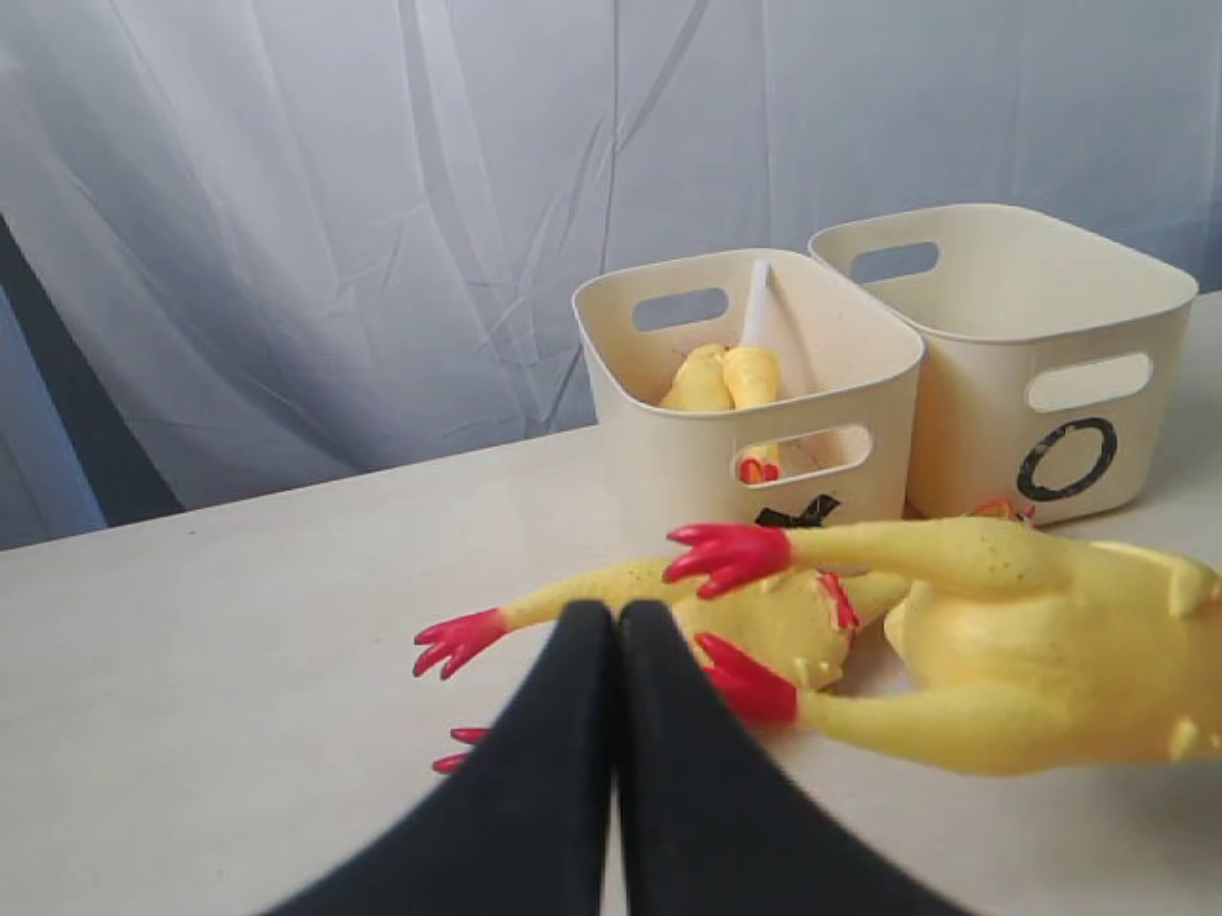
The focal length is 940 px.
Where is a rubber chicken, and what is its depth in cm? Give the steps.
Pixel: (1054, 649)
Edges: (943, 520), (943, 768)
Apparent size = 768 - 520 = 248 px
Real size ~ 7.9 cm
Distance from the camera = focal length * real size / apparent size = 940 * 7.9 / 248 = 29.9 cm
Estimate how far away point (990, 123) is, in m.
0.893
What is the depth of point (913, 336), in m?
0.540
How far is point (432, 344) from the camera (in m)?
0.904
